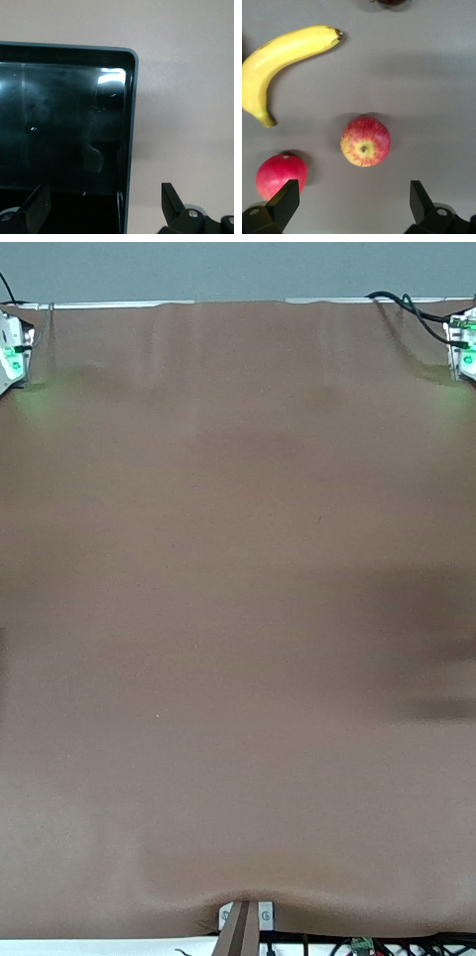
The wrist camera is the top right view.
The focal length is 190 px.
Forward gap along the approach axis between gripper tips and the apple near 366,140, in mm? 100
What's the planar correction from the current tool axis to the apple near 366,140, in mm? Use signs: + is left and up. (-10, 23)
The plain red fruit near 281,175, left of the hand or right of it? left
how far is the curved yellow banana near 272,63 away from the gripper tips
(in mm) 202
